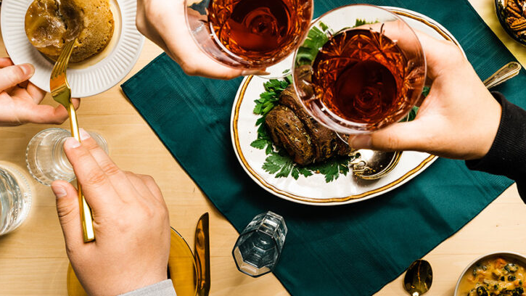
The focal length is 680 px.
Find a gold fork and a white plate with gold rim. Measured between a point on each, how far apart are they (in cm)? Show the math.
Gold fork: at (67, 101), depth ≈ 79.7 cm
White plate with gold rim: at (317, 183), depth ≈ 87.1 cm
Offset across the image ≈ 31.0 cm
Depth offset = 87.1 - 79.7 = 7.4 cm
Distance = √(offset across the image² + depth offset²) = √(31.0² + 7.4²) = 31.9 cm
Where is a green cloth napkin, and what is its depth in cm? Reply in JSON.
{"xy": [375, 223], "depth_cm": 89.9}
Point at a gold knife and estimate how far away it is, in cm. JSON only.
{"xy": [204, 282], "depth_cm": 88.9}
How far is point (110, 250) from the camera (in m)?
0.762
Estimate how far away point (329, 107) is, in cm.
71.1
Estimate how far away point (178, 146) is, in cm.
91.0
